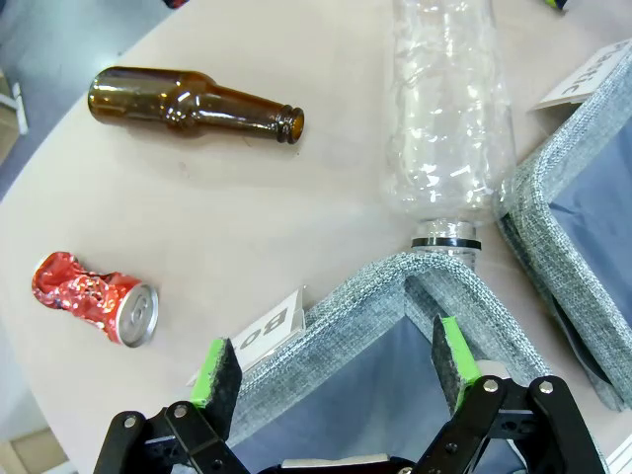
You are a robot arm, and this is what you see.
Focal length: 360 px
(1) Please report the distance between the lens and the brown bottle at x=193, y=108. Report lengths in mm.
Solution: 233 millimeters
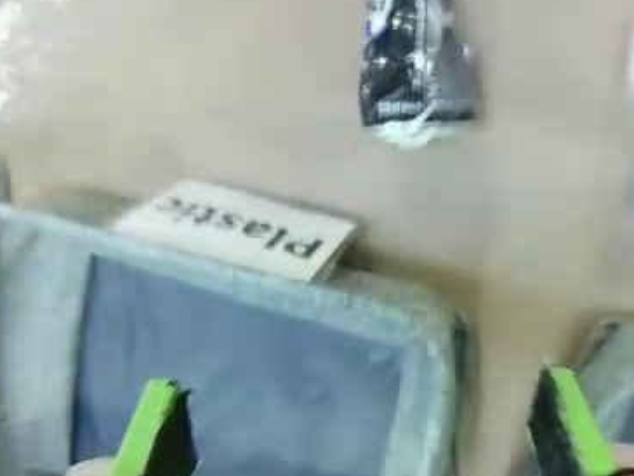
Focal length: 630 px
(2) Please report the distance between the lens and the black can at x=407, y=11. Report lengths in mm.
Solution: 281 millimeters
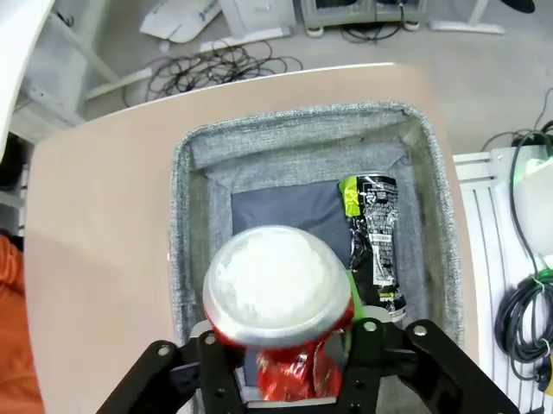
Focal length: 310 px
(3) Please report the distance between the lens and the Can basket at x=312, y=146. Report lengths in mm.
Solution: 291 millimeters
